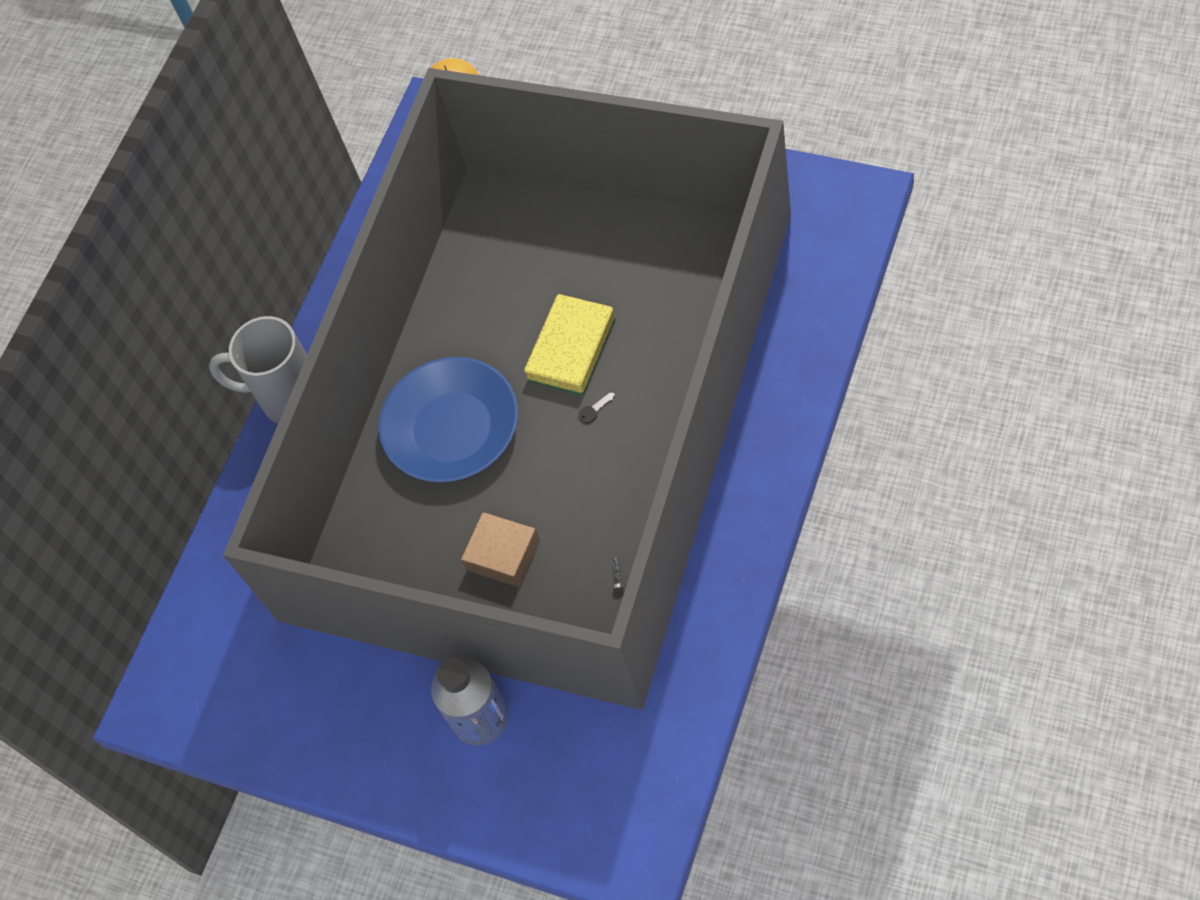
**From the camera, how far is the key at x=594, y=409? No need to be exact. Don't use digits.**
Six feet

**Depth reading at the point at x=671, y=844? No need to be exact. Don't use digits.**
Five feet

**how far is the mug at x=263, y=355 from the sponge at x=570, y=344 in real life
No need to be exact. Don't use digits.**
One foot

